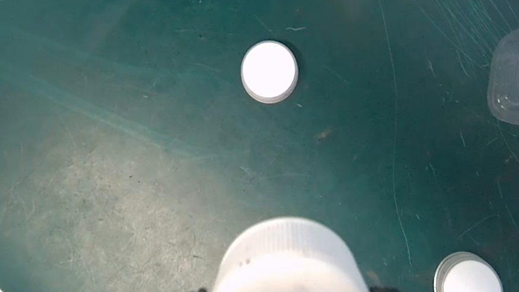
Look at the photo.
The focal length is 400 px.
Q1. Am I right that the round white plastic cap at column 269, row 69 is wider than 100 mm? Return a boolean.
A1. False

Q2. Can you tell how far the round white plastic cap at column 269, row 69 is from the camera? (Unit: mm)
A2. 284

